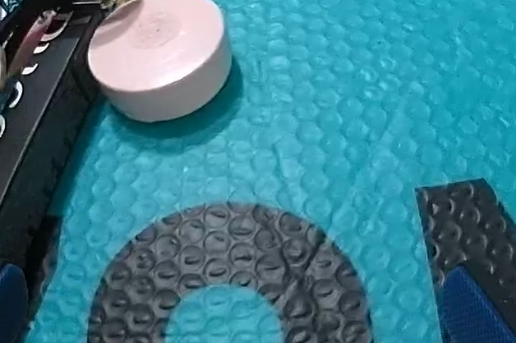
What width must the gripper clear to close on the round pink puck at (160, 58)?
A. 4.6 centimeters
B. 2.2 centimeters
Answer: A
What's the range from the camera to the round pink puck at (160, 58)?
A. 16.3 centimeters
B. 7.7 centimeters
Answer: A
